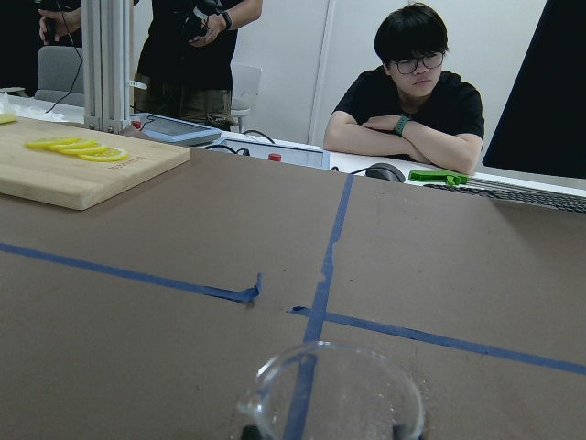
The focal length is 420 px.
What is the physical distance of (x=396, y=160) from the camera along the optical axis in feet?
4.199

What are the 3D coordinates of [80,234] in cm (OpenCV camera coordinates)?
(-18.3, 1.3, 36.2)

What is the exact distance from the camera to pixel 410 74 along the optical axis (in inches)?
44.22

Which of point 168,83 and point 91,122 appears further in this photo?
point 168,83

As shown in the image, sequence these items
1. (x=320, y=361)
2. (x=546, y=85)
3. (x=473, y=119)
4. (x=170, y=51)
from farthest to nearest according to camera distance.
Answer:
(x=170, y=51), (x=473, y=119), (x=546, y=85), (x=320, y=361)

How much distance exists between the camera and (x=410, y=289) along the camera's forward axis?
0.347 meters

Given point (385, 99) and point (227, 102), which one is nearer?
point (385, 99)

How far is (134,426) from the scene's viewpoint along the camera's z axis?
0.193 metres

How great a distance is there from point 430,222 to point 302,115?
7.020 feet

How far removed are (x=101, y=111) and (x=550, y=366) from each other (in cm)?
66.8

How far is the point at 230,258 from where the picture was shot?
35.8cm

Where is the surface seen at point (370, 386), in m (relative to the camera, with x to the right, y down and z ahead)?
(0.043, 0.094, 0.237)

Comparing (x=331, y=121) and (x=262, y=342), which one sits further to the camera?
(x=331, y=121)

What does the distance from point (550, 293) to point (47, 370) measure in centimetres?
38.7

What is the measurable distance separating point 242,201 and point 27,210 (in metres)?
0.212

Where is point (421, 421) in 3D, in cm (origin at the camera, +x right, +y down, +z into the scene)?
(6.6, 10.5, 21.8)

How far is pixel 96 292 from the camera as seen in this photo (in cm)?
28.6

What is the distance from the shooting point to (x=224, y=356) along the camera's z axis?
0.245 meters

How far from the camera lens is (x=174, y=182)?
20.29 inches

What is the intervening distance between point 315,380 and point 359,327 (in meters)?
0.064

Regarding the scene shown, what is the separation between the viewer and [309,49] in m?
2.415

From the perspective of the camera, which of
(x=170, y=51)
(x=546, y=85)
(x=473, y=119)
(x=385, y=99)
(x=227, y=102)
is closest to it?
(x=546, y=85)

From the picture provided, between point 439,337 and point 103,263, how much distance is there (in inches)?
9.87
